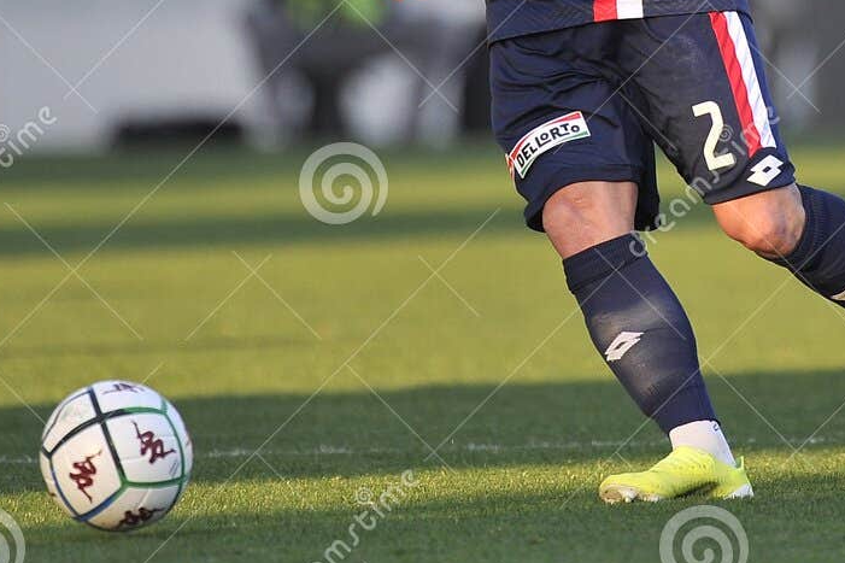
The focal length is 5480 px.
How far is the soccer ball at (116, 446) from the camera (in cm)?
1040.6
